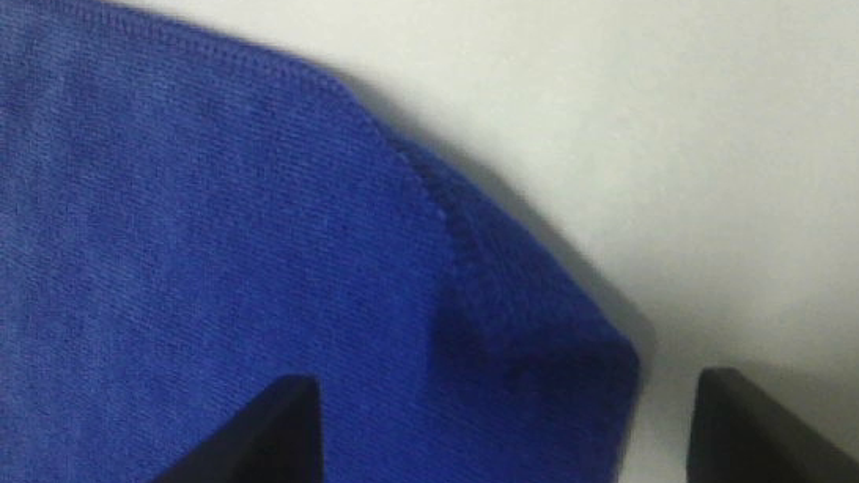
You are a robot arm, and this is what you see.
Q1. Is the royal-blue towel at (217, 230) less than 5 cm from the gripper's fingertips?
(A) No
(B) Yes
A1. (A)

